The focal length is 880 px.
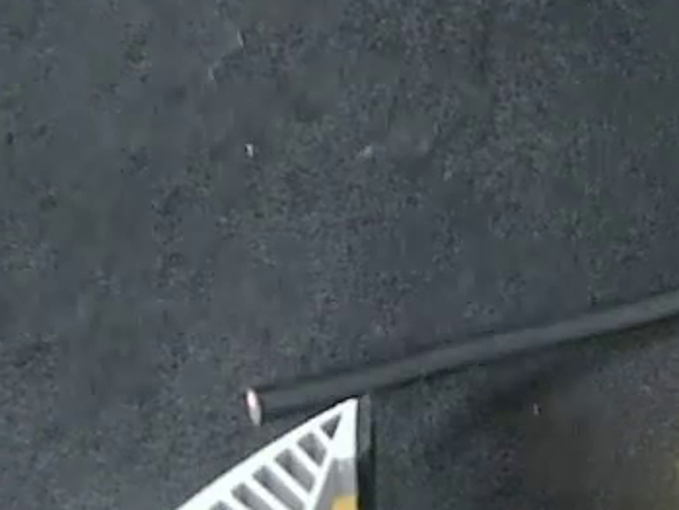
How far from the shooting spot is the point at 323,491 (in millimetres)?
108

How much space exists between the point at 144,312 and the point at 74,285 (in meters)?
0.015

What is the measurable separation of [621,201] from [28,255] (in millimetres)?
114

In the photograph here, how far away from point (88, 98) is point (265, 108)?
0.035m

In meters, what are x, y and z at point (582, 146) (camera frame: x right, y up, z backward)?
(0.047, 0.021, -0.171)

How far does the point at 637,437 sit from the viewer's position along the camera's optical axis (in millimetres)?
157

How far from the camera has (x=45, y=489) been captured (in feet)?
0.540

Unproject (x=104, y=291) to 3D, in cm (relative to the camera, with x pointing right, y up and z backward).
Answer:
(-4.5, -0.7, -17.3)

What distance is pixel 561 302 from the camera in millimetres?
164

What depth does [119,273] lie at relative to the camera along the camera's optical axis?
17.3 cm

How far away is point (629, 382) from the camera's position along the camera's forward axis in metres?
0.159

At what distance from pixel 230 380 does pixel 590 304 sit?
0.226ft

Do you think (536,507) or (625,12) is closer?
(536,507)

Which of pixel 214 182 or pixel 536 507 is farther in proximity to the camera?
pixel 214 182

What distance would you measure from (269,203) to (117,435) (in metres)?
0.052

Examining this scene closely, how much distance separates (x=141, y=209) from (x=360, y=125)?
0.046 m

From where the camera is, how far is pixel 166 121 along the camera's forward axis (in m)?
0.180

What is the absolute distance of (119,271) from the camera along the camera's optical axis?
0.173 meters

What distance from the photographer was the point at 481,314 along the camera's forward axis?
16.5 cm

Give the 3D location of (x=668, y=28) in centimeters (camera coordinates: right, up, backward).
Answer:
(6.6, 4.5, -17.5)
